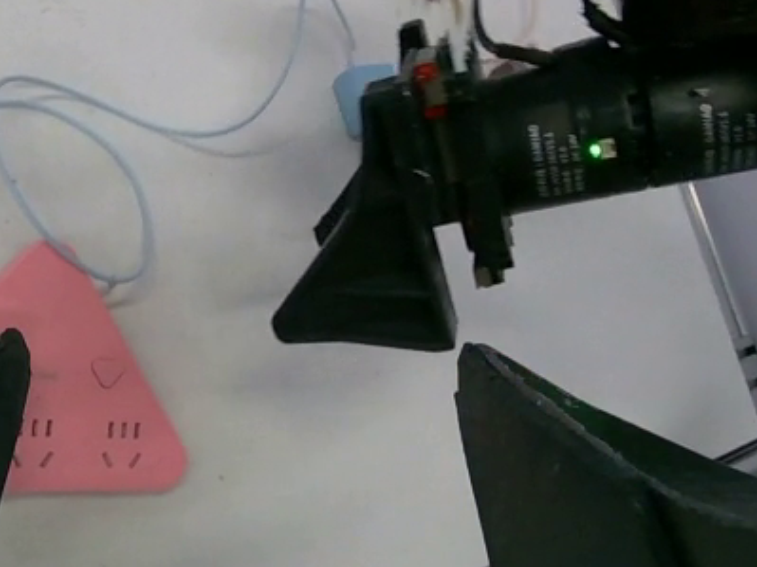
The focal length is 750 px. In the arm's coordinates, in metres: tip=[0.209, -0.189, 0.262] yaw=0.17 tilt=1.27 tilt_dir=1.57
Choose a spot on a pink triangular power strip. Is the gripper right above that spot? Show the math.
Pink triangular power strip: at (97, 433)
Going straight down, the gripper lands at: (1, 454)
Gap right in the image ~ 0.037 m
Gap up in the image ~ 0.010 m
Image right, in the arm's axes = (cos(yaw), sin(yaw)) = (cos(0.17), sin(0.17)) = (0.986, 0.169)
Image up, in the arm's axes = (-sin(yaw), cos(yaw)) = (-0.169, 0.986)
Move = gap right * image right + gap up * image up = 0.037 * (0.986, 0.169) + 0.010 * (-0.169, 0.986) = (0.035, 0.016) m
Target = tip + move = (0.209, -0.189) + (0.035, 0.016) = (0.244, -0.173) m
Length of the move = sqrt(0.035**2 + 0.016**2) = 0.038 m
Lined up (within 0.02 m)? 0.038 >= 0.02, so no
